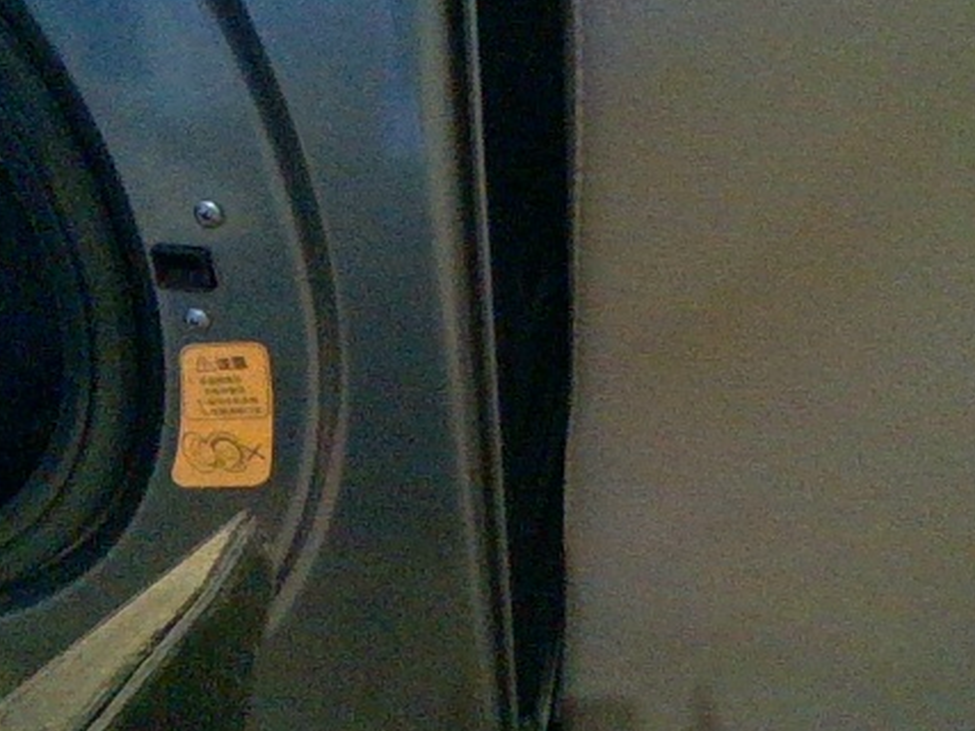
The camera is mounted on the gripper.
Which way, and how far, should the hand shift sideways to be centered on the orange sticker?
[A] right: 4.4 inches
[B] left: 4.4 inches
[B]
Is the washing machine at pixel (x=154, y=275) found on the right side of the jaws from the camera's view?
[A] Yes
[B] No
[B]
How far forward of the tool tip is the orange sticker, along the tool axis?
[A] 59.5 inches
[B] 13.1 inches
[C] 6.1 inches
[D] 27.9 inches
[C]
Compute the distance along the gripper's forward axis from the finger tips to the washing machine.
[A] 6.2 inches
[B] 3.5 inches
[C] 1.9 inches
[A]
